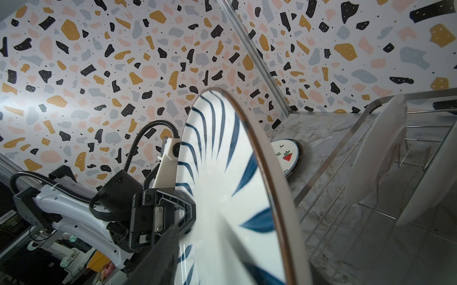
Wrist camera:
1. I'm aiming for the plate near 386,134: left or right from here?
Right.
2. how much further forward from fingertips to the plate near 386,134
13.0 centimeters.
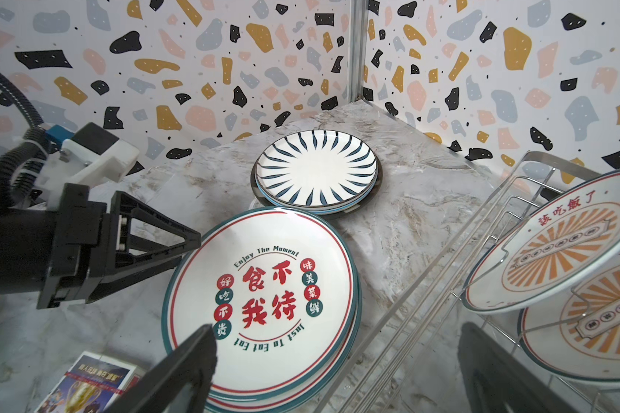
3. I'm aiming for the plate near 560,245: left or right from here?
Right.
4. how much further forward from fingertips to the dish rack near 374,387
7.0 centimeters.
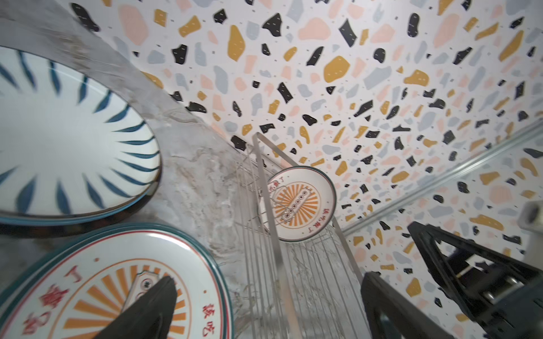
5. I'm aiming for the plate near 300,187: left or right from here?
Right.
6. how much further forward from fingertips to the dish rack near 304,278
25.4 centimeters.
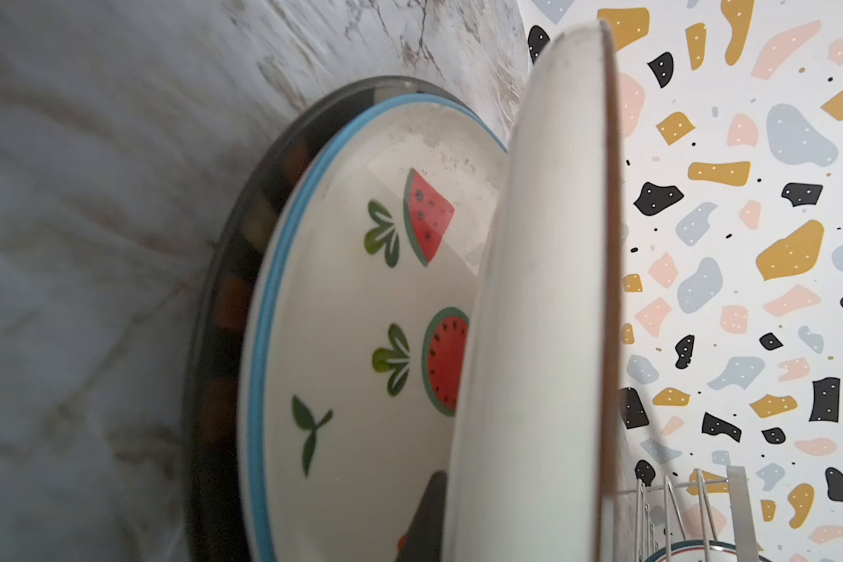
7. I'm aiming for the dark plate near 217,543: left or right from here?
Left.
